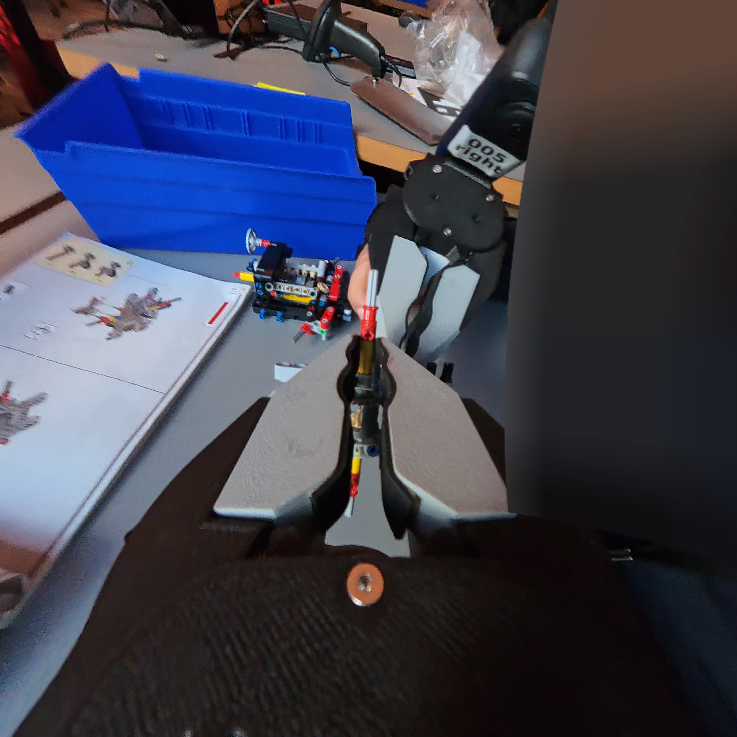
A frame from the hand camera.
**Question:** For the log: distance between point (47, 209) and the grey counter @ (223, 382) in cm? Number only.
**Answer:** 31.3

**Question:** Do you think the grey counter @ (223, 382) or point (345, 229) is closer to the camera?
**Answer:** grey counter @ (223, 382)

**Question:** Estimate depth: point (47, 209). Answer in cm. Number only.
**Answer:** 34.1

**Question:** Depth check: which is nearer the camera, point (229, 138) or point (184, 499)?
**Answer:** point (184, 499)

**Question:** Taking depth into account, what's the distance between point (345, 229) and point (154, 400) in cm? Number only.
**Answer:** 24.7

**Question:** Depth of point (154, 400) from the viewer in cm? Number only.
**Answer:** 23.1

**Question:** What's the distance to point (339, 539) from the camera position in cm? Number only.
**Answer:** 20.3

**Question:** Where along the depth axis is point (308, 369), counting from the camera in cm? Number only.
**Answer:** 10.8

